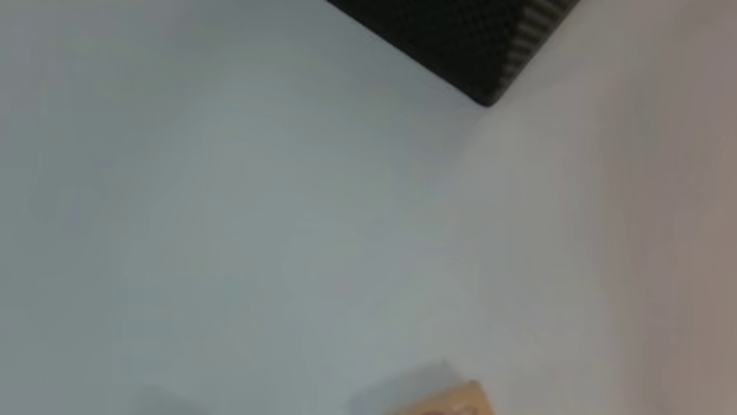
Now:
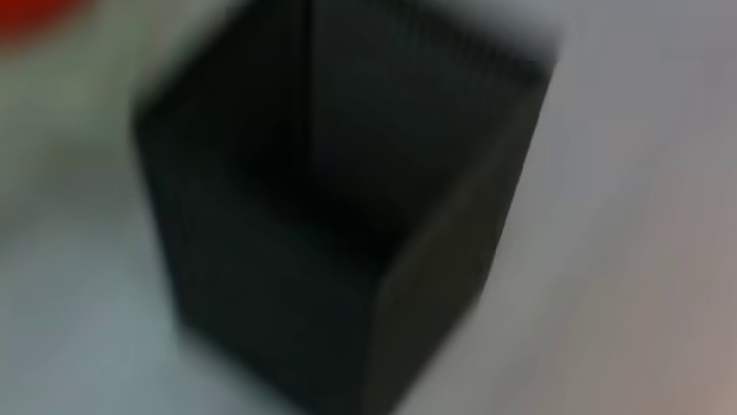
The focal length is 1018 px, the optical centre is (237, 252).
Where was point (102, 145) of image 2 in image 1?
out of view
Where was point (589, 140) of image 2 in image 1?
out of view
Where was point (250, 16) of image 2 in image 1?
out of view
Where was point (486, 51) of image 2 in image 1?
out of view
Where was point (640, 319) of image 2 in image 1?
out of view
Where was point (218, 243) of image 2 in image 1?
out of view
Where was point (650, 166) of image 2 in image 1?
out of view
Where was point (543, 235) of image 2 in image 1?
out of view
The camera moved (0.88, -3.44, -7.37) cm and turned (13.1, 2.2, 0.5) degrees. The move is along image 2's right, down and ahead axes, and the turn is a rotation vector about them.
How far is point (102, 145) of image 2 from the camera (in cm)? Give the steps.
In image 1: out of view, so can't triangulate
Estimated depth ≈ 35.9 cm
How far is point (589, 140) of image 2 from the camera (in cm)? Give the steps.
In image 1: out of view, so can't triangulate
Estimated depth ≈ 34.9 cm
